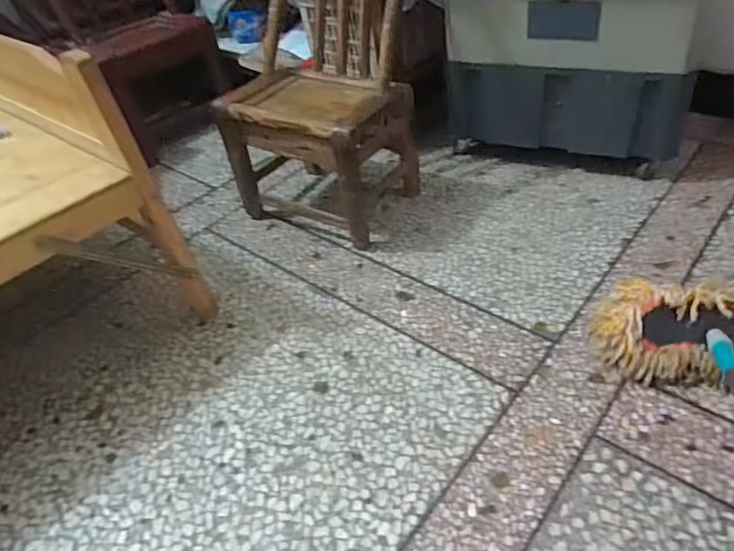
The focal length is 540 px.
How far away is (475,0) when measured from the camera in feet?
3.97

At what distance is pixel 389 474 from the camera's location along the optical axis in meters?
0.83

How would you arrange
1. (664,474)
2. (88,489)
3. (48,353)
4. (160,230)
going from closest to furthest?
(664,474) → (88,489) → (160,230) → (48,353)

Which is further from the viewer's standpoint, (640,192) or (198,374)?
(640,192)

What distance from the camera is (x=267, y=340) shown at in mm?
1089

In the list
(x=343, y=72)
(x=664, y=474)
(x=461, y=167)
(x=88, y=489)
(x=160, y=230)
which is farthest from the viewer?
(x=461, y=167)

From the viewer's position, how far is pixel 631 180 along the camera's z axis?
133.6 cm

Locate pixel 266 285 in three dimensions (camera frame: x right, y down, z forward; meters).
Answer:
(-0.220, 0.021, 1.229)

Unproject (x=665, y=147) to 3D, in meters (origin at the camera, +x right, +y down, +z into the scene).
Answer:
(0.704, -0.301, 1.228)

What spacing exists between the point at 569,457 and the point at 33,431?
917 millimetres

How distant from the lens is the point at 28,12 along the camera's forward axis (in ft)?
5.83

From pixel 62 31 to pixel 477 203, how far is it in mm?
1451

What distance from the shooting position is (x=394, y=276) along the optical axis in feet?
3.87

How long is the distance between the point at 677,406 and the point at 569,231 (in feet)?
1.58

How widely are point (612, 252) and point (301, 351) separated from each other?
2.258ft

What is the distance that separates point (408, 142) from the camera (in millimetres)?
1289

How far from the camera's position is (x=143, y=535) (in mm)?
823

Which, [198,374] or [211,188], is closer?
[198,374]

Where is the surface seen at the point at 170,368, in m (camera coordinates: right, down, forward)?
(-0.372, 0.177, 1.072)

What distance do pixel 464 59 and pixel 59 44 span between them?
133.4 cm

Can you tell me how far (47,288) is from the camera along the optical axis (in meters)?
1.26

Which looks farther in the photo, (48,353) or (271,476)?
(48,353)

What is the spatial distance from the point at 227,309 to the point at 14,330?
1.423 ft
